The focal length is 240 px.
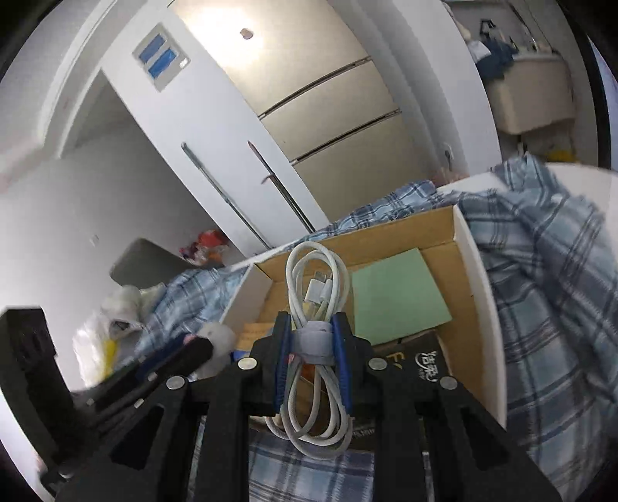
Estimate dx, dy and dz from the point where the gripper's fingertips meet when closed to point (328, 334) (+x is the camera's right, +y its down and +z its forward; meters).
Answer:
(0.008, 0.000, -0.021)

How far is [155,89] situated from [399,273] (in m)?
1.904

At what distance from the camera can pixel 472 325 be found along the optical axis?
13.6 centimetres

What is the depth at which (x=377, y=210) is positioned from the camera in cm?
31.5

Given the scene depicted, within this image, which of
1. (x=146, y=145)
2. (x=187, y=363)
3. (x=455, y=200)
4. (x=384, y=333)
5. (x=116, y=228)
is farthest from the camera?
(x=146, y=145)

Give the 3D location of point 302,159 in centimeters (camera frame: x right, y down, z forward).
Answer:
(-2.6, -42.3, 96.0)

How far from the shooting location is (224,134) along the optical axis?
53.01 inches

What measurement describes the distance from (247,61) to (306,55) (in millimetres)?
235

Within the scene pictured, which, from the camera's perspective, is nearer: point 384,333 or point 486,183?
point 384,333

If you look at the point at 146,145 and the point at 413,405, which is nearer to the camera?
the point at 413,405

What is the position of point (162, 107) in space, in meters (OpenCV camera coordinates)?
(-1.034, -1.069, 1.198)

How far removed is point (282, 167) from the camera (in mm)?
1480

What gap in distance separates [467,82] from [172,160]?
6.307 ft

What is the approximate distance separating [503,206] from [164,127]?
6.229 feet

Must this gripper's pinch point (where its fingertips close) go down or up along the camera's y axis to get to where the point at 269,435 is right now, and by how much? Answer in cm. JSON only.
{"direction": "down", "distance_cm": 11.2}

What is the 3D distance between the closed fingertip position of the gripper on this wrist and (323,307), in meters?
0.012

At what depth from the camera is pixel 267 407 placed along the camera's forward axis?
0.062m

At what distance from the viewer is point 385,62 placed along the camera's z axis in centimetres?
99.8

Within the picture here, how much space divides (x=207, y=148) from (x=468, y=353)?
1.726 metres

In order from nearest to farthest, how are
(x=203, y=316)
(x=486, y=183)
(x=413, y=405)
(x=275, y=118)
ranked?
1. (x=413, y=405)
2. (x=486, y=183)
3. (x=203, y=316)
4. (x=275, y=118)

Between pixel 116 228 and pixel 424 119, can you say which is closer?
pixel 424 119

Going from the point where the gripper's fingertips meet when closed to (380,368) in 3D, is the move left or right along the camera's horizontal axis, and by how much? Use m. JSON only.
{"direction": "right", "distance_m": 0.024}

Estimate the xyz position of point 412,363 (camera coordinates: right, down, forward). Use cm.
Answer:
(5.5, 5.6, 10.9)

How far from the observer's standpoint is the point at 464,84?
674 millimetres

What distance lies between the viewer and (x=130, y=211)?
226.4 cm

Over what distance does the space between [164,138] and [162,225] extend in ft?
5.246

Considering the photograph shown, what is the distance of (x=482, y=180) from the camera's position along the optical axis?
0.781ft
